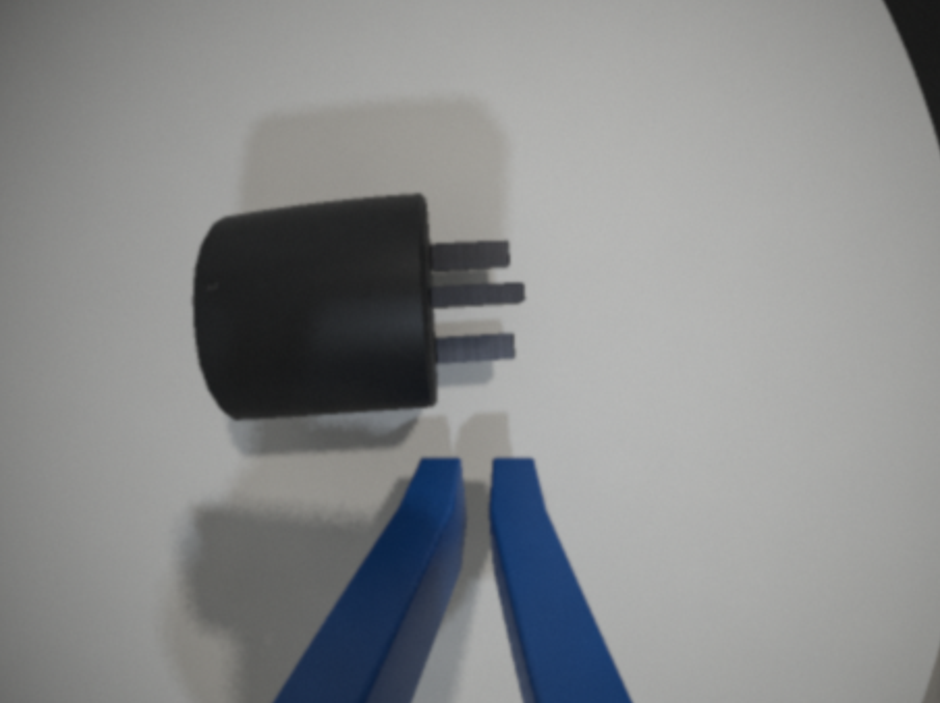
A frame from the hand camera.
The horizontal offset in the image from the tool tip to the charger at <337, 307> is 2.2 cm left.
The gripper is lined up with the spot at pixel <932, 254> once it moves 18.7 cm right and 5.1 cm up.
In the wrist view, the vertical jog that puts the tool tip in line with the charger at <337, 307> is 4.8 cm up.
